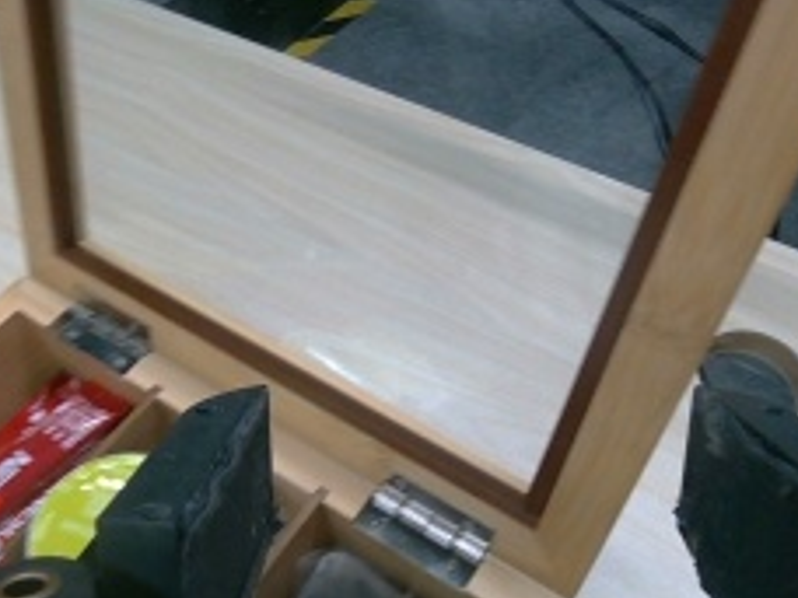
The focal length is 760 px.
Edge to edge, the hinge at 404,519 spans 1.9 centimetres.
At its longest, the hinge at 404,519 measures roughly 3.8 centimetres.
